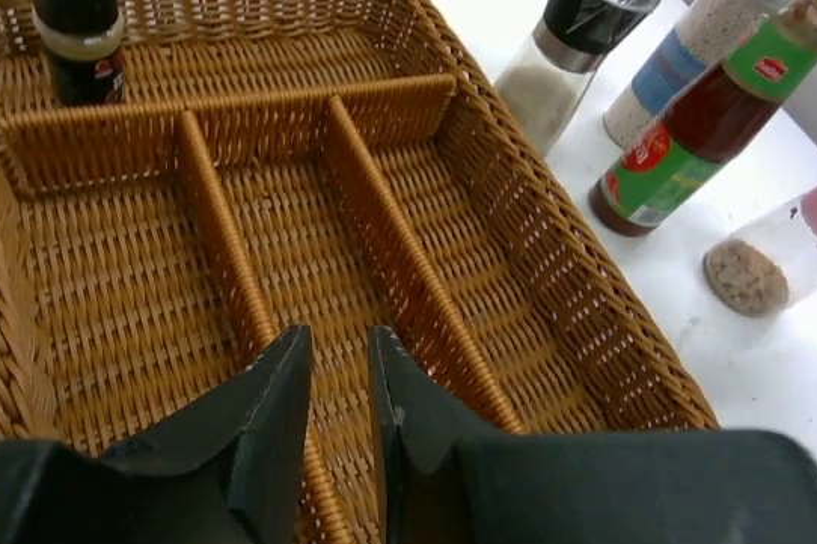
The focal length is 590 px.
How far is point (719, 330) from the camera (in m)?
0.40
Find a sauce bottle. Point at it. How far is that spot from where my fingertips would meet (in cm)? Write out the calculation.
Where the fingertips would meet: at (336, 339), depth ≈ 14.9 cm
Sauce bottle: at (700, 133), depth ≈ 34.5 cm
Forward = object depth - fingertip depth = 34.5 - 14.9 = 19.6 cm
Right of the fingertips ≈ 20.9 cm
Down from the fingertips ≈ -10.0 cm
Total distance = √(forward² + right² + down²) = √(19.6² + 20.9² + (-10.0)²) = 30.3 cm
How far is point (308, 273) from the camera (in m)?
0.33
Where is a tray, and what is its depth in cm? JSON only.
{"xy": [311, 160], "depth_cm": 36.9}
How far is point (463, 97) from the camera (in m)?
0.37
